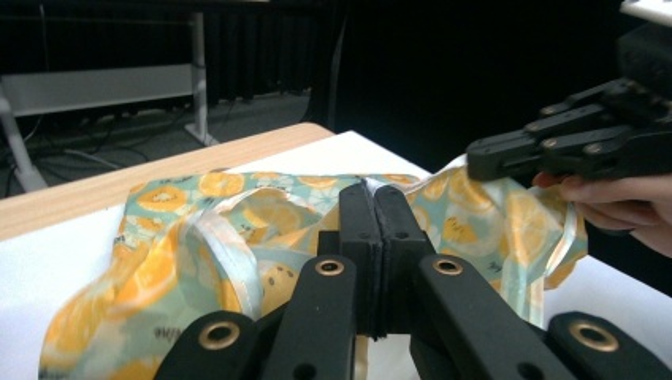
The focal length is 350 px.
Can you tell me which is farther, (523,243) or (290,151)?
(290,151)

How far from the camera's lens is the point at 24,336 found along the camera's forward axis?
9.26 inches

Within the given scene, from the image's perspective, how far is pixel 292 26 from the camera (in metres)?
2.257

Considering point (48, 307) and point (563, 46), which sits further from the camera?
point (563, 46)

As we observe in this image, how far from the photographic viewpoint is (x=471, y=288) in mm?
65

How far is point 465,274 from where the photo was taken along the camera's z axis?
0.070 metres

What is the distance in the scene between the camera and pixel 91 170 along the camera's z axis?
5.069 ft

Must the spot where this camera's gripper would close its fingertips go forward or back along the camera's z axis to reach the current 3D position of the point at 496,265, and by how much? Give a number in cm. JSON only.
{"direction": "forward", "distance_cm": 8.9}

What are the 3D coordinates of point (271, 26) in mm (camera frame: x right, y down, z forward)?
(-404, -1031, 2149)

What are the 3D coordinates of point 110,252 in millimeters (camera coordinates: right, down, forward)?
(-200, 55, 302)

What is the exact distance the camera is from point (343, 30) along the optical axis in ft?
4.158

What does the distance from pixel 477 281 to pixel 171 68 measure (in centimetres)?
173.2

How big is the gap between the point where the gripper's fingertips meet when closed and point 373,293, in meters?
0.035

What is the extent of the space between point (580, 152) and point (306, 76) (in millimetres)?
2513

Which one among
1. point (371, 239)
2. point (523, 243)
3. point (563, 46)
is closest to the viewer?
point (371, 239)

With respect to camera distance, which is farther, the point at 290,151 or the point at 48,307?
the point at 290,151

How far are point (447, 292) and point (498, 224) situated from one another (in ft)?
0.546

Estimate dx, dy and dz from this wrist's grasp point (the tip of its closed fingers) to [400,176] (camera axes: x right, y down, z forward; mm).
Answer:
(76, -26, 347)

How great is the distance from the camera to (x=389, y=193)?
0.400ft

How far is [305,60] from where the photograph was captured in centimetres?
247.3

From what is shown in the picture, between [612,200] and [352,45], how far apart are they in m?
1.183

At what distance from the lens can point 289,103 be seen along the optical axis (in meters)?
2.449

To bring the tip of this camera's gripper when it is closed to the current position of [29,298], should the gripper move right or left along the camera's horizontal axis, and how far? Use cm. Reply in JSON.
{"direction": "left", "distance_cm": 24.0}

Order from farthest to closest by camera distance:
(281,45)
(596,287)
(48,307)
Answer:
(281,45) > (596,287) > (48,307)

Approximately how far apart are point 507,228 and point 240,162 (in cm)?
37.4

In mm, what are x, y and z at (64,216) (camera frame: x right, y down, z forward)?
(-270, 26, 339)

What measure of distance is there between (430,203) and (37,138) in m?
2.061
